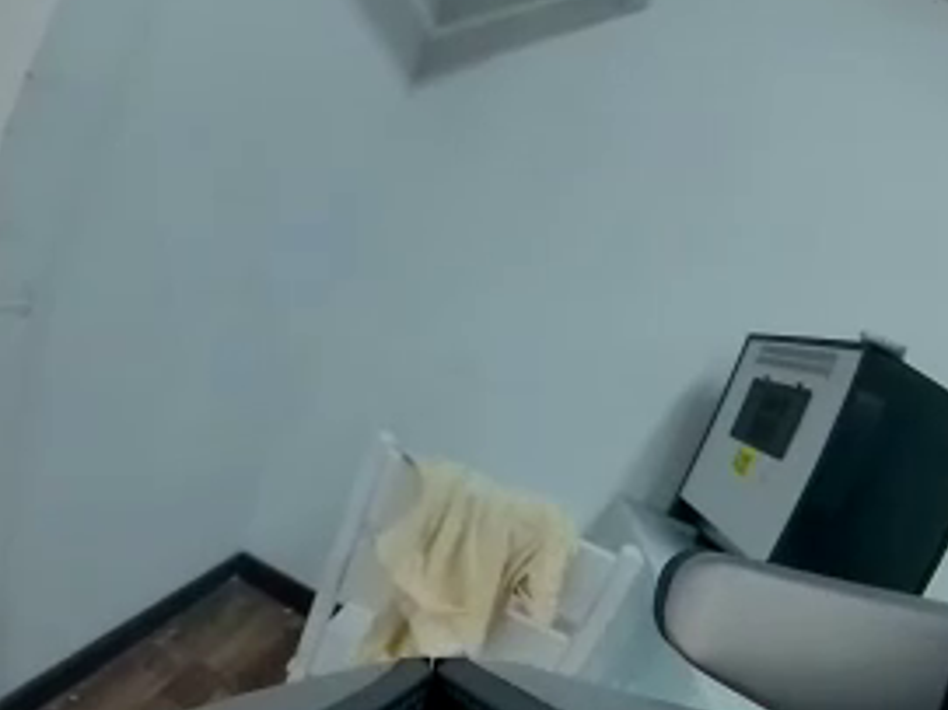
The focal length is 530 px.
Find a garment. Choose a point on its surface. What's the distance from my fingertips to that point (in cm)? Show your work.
Where the fingertips would meet: at (466, 640), depth ~ 11.0 cm
Garment: at (477, 550), depth ~ 58.0 cm
Forward = object depth - fingertip depth = 58.0 - 11.0 = 47.0 cm
Right of the fingertips ~ 4.5 cm
Down from the fingertips ~ 12.0 cm
Distance = sqrt(forward**2 + right**2 + down**2) = sqrt(47.0**2 + 4.5**2 + 12.0**2) = 48.7 cm
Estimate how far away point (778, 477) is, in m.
0.820
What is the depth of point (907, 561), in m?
0.729
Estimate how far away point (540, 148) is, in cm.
129.6
